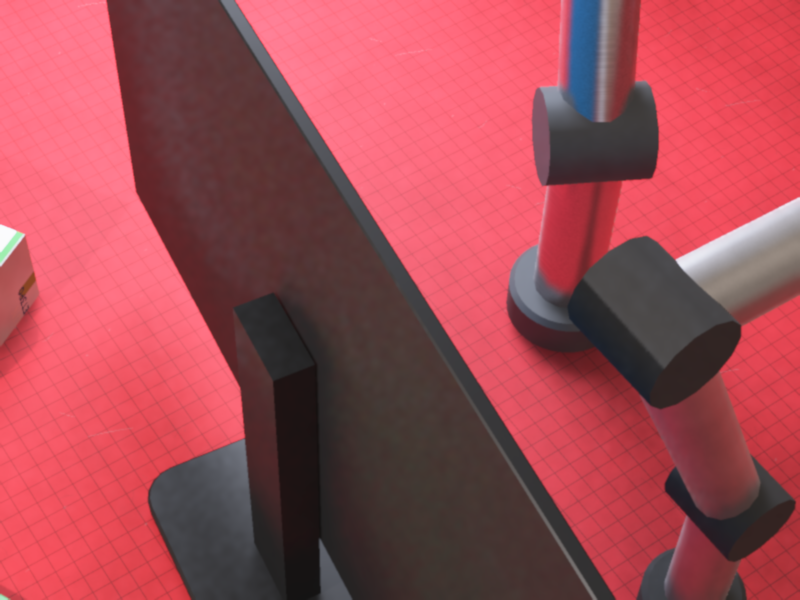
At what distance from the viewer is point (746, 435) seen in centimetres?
120.5

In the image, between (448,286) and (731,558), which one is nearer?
(731,558)

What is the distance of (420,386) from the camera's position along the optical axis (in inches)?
28.79

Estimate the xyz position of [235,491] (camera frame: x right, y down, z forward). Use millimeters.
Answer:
(-116, 135, 1154)

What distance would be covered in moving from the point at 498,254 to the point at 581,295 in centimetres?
56.8

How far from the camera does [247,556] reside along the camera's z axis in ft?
3.685

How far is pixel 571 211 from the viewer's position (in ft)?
3.747

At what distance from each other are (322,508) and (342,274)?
271mm

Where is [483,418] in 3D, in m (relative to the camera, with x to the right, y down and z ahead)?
(0.034, 0.048, 0.669)

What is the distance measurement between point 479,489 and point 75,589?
49.7cm

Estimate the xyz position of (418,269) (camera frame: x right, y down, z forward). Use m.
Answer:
(0.015, -0.024, 1.291)

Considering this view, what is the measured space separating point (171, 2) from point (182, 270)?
0.295 metres

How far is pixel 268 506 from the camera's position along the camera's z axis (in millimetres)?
1031

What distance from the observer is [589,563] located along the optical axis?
631 millimetres

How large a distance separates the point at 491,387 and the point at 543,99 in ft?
0.794

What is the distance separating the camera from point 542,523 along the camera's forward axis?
645 millimetres

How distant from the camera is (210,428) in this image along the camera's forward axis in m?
1.197

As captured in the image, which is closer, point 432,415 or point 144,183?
point 432,415

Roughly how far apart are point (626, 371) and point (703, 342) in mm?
37

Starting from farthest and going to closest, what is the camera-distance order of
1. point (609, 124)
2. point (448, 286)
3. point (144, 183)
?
point (448, 286)
point (144, 183)
point (609, 124)

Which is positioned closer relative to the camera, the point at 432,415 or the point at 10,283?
the point at 432,415

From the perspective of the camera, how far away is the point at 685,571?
1.041m

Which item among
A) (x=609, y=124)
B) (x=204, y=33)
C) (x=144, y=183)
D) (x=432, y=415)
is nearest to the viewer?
(x=432, y=415)
